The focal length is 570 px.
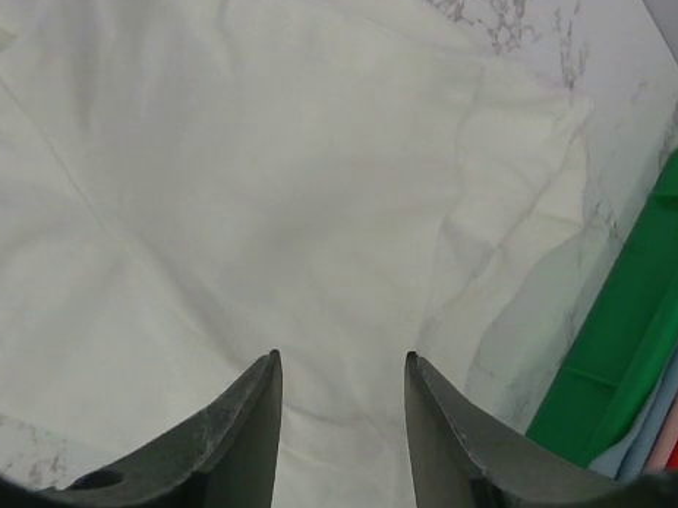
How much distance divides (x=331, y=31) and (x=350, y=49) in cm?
1.2

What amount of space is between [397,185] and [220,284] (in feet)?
0.326

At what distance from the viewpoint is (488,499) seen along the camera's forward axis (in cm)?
6.3

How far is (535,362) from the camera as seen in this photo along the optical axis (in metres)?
0.339

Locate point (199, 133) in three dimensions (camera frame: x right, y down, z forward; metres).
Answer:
(-0.057, -0.049, 0.239)

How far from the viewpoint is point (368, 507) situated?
29.5 centimetres

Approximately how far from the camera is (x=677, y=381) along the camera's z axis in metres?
0.287

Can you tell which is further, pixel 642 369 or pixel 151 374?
pixel 642 369

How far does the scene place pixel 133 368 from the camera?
0.235 m

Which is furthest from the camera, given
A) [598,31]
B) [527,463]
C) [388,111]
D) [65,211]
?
[598,31]

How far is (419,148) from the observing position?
0.287m

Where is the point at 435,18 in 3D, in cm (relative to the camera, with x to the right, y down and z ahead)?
(4.7, -11.5, 28.4)

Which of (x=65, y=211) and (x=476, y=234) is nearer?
(x=65, y=211)

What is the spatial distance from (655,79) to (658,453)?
22.9 cm

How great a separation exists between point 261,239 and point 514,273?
0.152 m

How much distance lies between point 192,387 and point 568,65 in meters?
0.267

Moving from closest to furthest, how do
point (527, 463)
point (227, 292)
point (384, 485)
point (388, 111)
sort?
point (527, 463)
point (227, 292)
point (388, 111)
point (384, 485)

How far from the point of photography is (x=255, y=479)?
4.08 inches

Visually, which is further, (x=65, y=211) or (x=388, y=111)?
(x=388, y=111)

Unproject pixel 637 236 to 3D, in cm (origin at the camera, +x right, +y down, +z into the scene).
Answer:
(18.9, -1.1, 35.8)

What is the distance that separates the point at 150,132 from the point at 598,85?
25.7 cm

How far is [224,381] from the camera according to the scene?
0.253m

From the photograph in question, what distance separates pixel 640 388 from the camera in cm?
28.7
